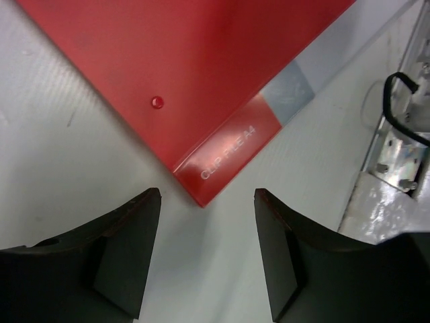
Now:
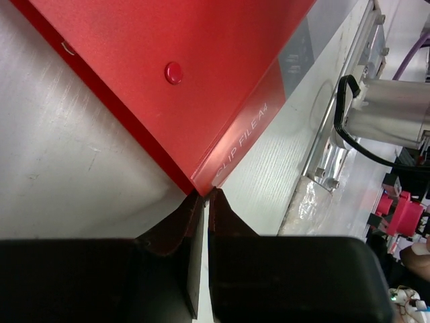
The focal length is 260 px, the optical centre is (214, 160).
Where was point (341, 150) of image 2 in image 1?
[414, 149]
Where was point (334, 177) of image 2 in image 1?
[409, 177]
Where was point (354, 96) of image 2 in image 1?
[413, 92]
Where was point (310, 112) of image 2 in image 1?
[360, 111]
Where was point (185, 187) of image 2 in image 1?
moved
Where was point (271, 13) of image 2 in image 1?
[290, 34]
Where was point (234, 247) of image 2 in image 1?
on the gripper
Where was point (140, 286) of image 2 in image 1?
on the gripper
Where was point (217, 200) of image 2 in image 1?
on the gripper
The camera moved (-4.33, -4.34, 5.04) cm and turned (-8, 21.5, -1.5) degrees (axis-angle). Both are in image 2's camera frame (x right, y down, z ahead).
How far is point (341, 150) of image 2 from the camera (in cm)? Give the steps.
Same point in image 1: (414, 149)
Lens distortion: too large to triangulate
Depth ≈ 30.8 cm
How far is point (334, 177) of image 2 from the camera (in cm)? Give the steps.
Same point in image 1: (409, 177)
Lens distortion: too large to triangulate
Depth ≈ 32.0 cm
